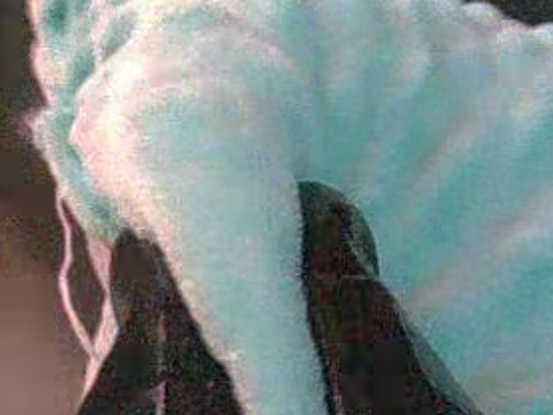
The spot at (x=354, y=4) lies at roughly 13 centimetres from the camera.
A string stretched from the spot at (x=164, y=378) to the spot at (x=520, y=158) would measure 9 centimetres.
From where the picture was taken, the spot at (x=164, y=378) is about 6 centimetres away.
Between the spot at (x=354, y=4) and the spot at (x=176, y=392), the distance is 9 centimetres.
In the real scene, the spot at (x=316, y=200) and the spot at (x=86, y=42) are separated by 7 centimetres, point to point.
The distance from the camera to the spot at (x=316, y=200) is 9 centimetres.
